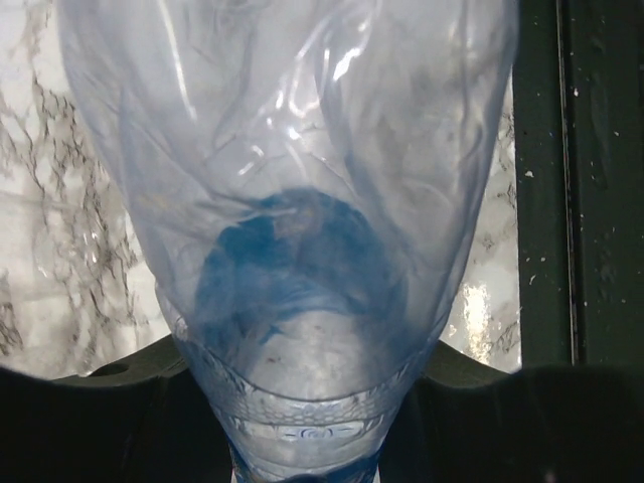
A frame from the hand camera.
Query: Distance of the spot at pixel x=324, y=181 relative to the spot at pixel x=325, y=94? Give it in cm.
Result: 6.2 centimetres
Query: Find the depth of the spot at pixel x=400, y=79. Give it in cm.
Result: 27.2 centimetres
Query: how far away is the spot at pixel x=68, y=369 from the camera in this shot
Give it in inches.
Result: 11.5 inches
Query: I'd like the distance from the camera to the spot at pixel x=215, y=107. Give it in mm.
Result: 276 millimetres
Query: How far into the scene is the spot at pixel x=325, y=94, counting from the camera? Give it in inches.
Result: 10.8 inches
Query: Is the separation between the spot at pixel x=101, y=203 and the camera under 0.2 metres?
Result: No
